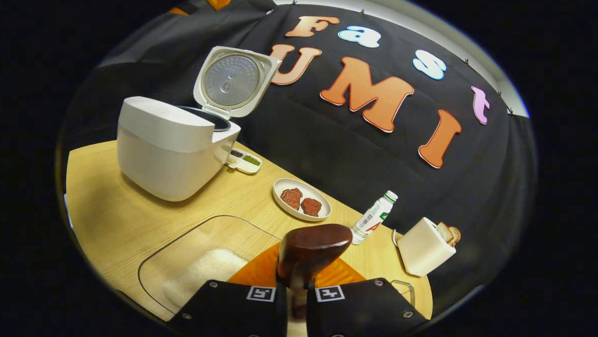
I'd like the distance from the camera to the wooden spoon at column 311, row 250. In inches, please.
approx. 2.4 inches
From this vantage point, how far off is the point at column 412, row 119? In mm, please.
approx. 581 millimetres
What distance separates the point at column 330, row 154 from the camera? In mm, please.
approx. 750 millimetres
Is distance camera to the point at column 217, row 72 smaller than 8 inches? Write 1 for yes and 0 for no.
0
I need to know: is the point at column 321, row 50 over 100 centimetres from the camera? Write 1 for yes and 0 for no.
0
